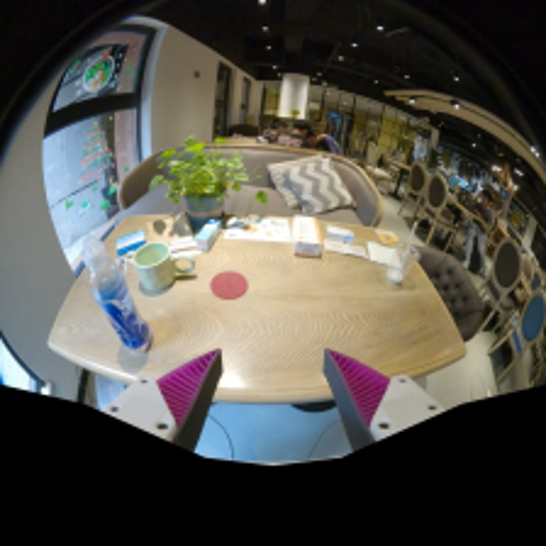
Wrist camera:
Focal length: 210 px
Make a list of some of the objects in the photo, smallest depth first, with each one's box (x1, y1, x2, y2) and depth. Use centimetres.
1. blue plastic bottle: [83, 236, 151, 353], 22.6 cm
2. light green mug: [132, 241, 195, 292], 50.3 cm
3. red round coaster: [210, 271, 249, 300], 50.4 cm
4. clear drinking glass: [388, 241, 419, 285], 52.8 cm
5. blue and white box: [117, 229, 146, 256], 55.5 cm
6. green potted plant: [149, 136, 251, 232], 55.6 cm
7. blue and white box: [195, 219, 222, 251], 57.9 cm
8. white box: [292, 214, 322, 258], 62.9 cm
9. white paper: [324, 239, 368, 258], 66.9 cm
10. white paper: [368, 241, 400, 266], 67.2 cm
11. white paper: [224, 219, 292, 241], 70.2 cm
12. blue and white box: [327, 224, 353, 244], 70.4 cm
13. beige sofa: [117, 141, 383, 227], 122.1 cm
14. grey chevron pillow: [285, 158, 353, 214], 132.0 cm
15. round back chair: [424, 173, 448, 219], 192.9 cm
16. round back chair: [407, 161, 429, 195], 234.0 cm

